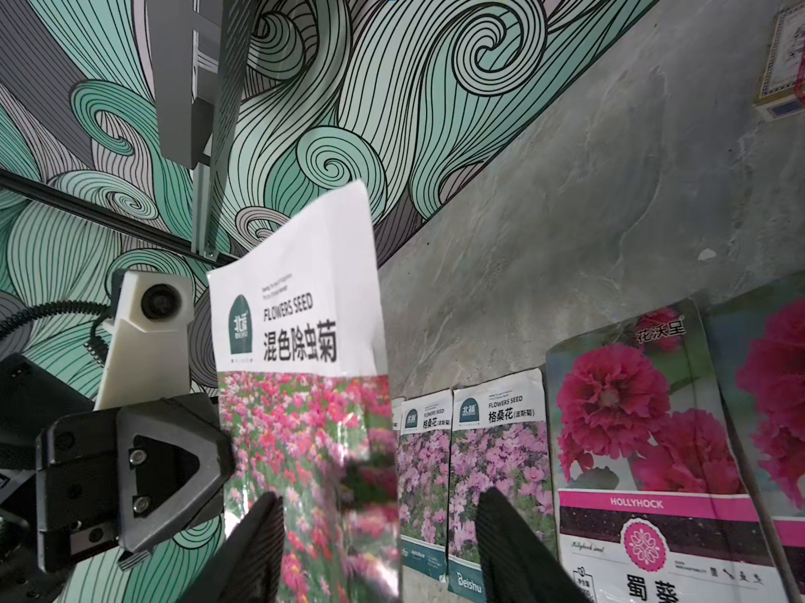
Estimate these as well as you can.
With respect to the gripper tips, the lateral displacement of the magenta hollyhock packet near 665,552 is 15.9 cm right.
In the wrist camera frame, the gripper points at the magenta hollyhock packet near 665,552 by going down.
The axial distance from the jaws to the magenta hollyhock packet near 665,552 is 5.4 cm.
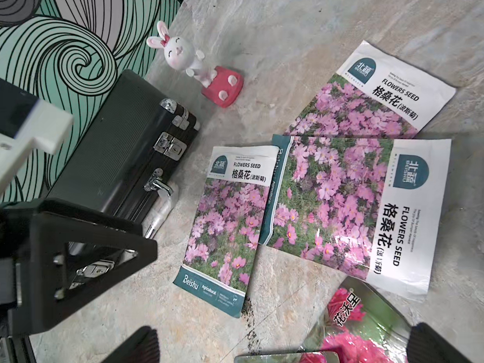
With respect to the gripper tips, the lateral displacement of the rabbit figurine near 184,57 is 12.8 cm left.
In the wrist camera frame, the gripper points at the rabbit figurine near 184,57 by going up.
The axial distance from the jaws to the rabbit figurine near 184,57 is 33.0 cm.
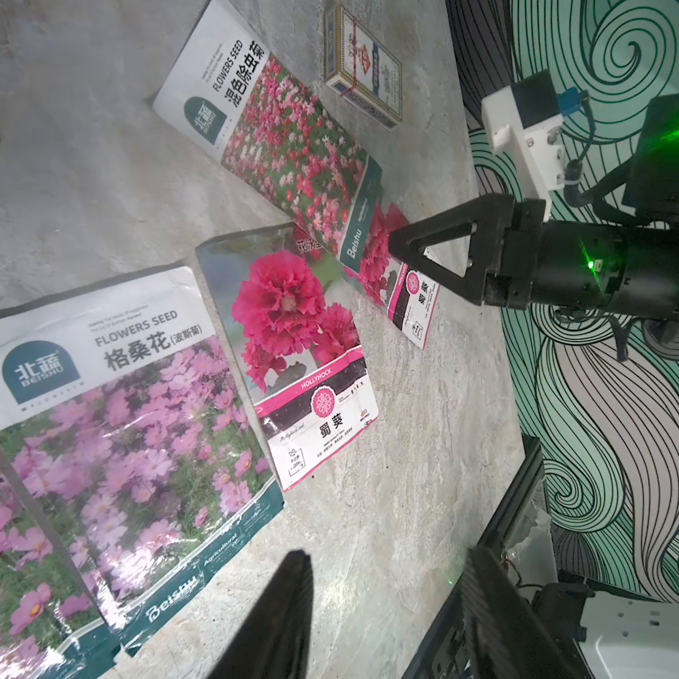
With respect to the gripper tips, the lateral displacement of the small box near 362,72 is 2.2 cm left.
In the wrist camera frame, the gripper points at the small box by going up.
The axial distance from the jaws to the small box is 34.4 cm.
